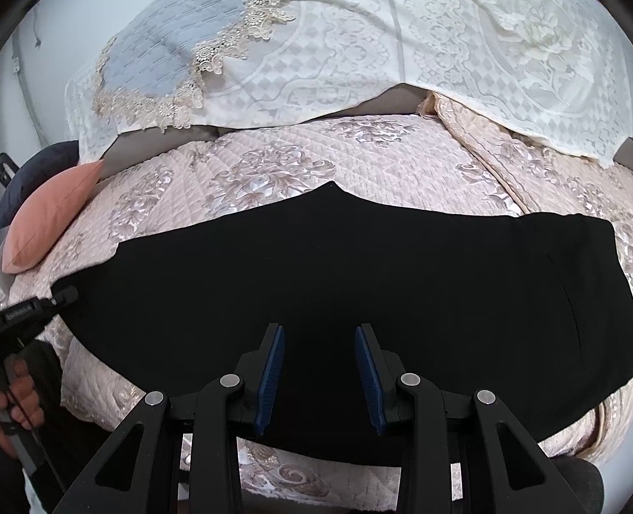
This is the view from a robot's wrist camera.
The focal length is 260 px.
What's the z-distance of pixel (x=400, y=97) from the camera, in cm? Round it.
43
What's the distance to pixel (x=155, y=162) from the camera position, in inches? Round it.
22
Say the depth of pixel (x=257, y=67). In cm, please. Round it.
44
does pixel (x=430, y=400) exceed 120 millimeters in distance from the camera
no
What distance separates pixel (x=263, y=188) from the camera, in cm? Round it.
32
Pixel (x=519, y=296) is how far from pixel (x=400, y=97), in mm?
459
